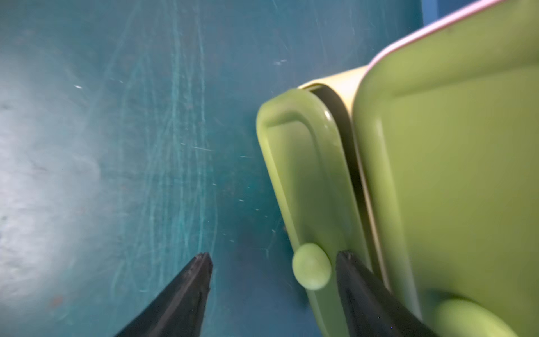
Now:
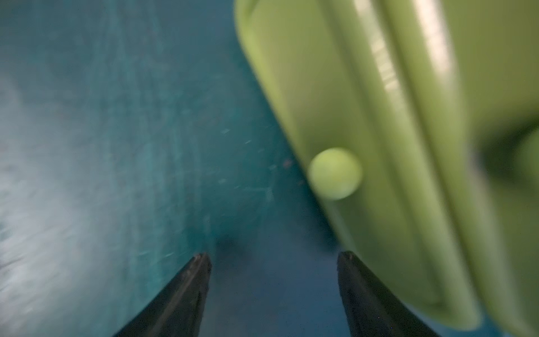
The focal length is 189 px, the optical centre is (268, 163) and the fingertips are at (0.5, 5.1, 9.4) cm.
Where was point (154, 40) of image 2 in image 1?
[200, 128]
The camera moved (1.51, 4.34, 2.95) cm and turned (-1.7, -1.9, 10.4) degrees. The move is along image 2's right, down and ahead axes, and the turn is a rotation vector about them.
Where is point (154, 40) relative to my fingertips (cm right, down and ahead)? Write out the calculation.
Match in image 1: (200, 128)
Lens distortion: small
With the camera's turn undone = (200, 128) rotated by (1.7, 1.9, -10.4) degrees = (201, 135)
Disparity in y = 135 - 40 = 95 px
Pixels from centre = 135 - 163 = -28 px
Depth = (focal length × move down - pixels from centre × move ahead) / disparity = (189 × 4.34 - (-28) × 2.95) / 95 = (820.26 - (-82.6)) / 95 = 902.86 / 95 = 9.5 cm
Right of the camera ≈ -5.7 cm
Down from the camera ≈ -5.8 cm
From the fingertips = (right, down, depth) - fingertips = (-5.7, -5.8, 9.5) - (0.5, 5.1, 9.4) = (-6.2, -10.9, 0.1) cm
Between the fingers? no
